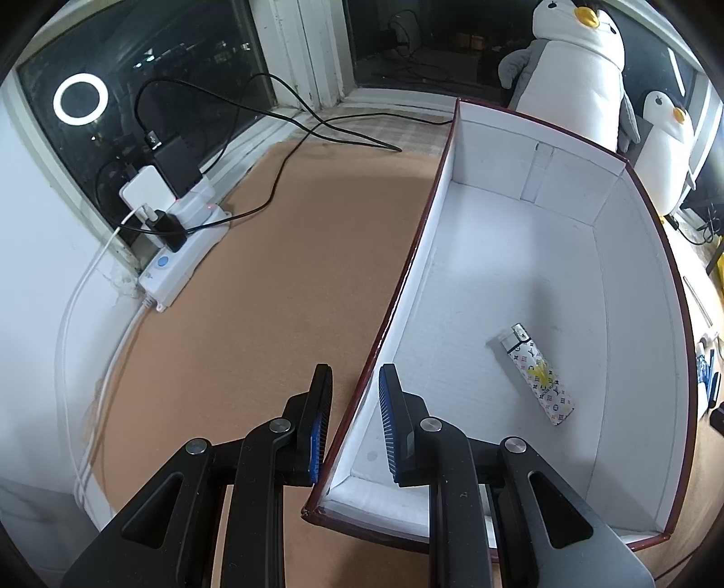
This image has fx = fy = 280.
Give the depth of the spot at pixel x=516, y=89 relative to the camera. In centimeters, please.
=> Looks like 24.7 centimeters.
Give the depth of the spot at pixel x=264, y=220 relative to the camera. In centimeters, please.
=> Depth: 28.2 centimeters.
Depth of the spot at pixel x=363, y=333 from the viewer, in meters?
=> Roughly 0.206 meters from the viewpoint.
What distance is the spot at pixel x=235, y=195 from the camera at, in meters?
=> 0.315 meters, roughly.
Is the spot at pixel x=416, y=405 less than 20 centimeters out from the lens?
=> Yes.
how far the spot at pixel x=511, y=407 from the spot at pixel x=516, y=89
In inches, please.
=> About 15.1 inches, straight-line.
